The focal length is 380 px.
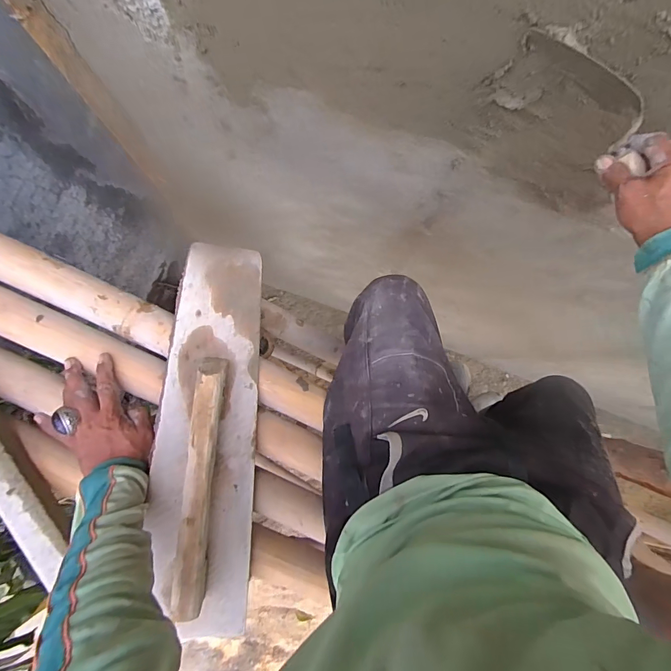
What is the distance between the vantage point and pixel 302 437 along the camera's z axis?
0.59 m

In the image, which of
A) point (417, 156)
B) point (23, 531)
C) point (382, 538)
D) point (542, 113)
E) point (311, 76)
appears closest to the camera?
point (382, 538)

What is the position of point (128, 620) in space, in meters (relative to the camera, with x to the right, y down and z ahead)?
(-0.185, 0.255, 0.343)

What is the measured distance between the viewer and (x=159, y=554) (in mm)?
526

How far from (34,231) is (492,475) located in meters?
2.12

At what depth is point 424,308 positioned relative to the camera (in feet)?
1.99

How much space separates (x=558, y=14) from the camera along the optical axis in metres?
0.42

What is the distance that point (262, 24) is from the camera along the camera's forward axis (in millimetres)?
576

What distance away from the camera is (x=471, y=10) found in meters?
0.45

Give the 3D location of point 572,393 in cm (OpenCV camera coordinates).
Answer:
(44.2, 10.8, 71.4)

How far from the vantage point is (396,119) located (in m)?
0.68

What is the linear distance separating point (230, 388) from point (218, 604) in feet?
0.95

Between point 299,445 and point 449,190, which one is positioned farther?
point 449,190

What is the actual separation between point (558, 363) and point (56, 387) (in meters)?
2.08

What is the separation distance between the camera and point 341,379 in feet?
1.92

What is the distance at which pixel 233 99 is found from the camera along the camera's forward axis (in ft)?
2.64

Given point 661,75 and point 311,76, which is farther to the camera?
point 311,76

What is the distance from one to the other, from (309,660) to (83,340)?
490mm

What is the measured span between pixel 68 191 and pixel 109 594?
6.951ft

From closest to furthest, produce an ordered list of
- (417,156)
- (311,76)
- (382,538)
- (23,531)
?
1. (382,538)
2. (23,531)
3. (311,76)
4. (417,156)

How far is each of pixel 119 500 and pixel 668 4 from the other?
2.591 feet

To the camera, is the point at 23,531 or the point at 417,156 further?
the point at 417,156

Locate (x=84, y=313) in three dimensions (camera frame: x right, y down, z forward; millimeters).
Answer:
(-366, -32, 559)
